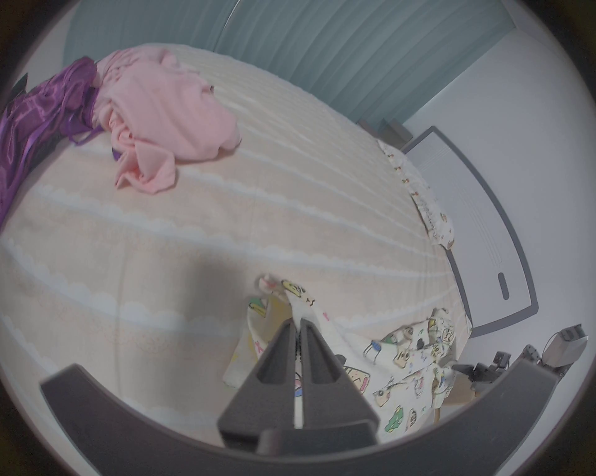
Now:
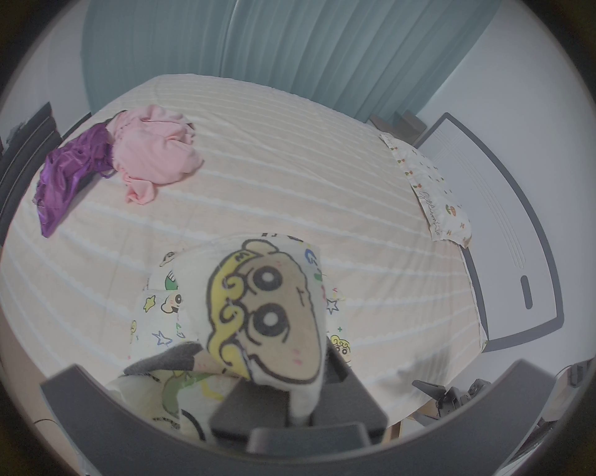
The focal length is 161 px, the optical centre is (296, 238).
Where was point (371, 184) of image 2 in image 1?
[388, 191]
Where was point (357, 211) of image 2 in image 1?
[391, 219]
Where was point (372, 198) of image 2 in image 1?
[394, 205]
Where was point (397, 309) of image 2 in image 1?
[429, 308]
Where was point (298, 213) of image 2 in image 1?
[360, 220]
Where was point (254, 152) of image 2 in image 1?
[296, 141]
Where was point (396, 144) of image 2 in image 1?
[391, 151]
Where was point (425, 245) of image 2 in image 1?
[429, 249]
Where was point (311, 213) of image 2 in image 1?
[368, 221]
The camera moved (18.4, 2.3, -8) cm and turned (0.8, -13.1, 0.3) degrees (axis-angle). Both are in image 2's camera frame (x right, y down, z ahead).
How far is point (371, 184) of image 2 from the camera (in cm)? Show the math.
Match in image 1: (388, 191)
Lens distortion: too large to triangulate
Estimated depth ≈ 51.7 cm
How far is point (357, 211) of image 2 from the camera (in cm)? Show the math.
Match in image 1: (391, 219)
Lens distortion: too large to triangulate
Estimated depth ≈ 41.6 cm
